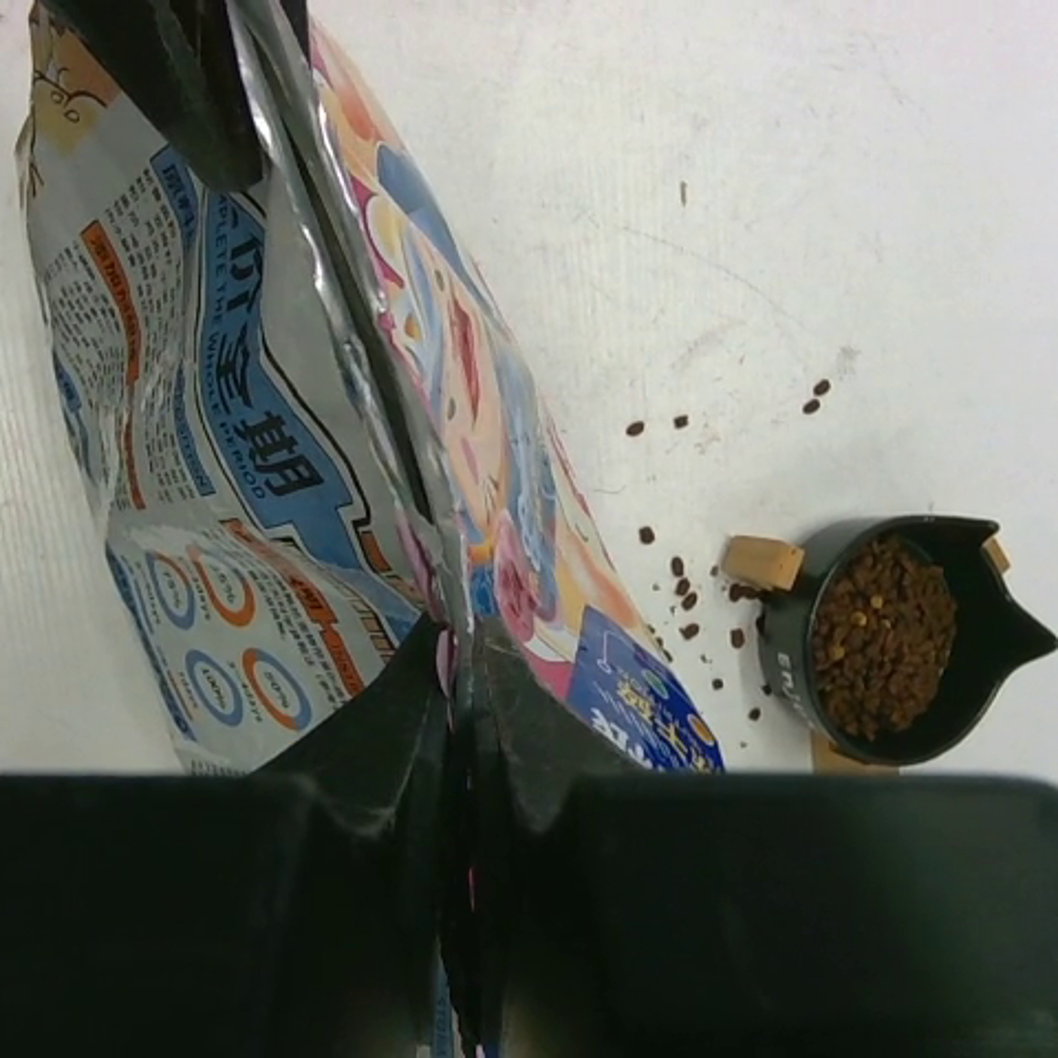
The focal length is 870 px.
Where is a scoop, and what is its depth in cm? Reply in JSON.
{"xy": [1001, 638], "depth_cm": 44.4}
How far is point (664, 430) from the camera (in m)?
0.444
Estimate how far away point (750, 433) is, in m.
0.459
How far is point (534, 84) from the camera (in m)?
0.416
